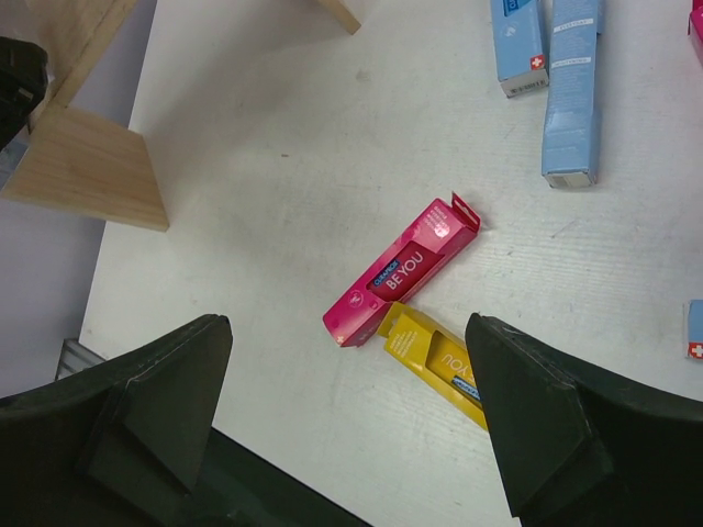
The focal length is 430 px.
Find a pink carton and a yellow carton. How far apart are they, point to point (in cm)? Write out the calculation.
Pink carton: at (443, 230), depth ≈ 36.5 cm
Yellow carton: at (435, 354), depth ≈ 36.2 cm
Gap in the image plane ≈ 10.4 cm
Depth gap = 36.5 - 36.2 = 0.3 cm
Total distance = sqrt(gap in the image plane^2 + depth gap^2) = sqrt(10.4^2 + 0.3^2) = 10.4 cm
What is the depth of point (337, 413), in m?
0.436
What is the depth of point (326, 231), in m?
0.476
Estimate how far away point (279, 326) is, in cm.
49.6
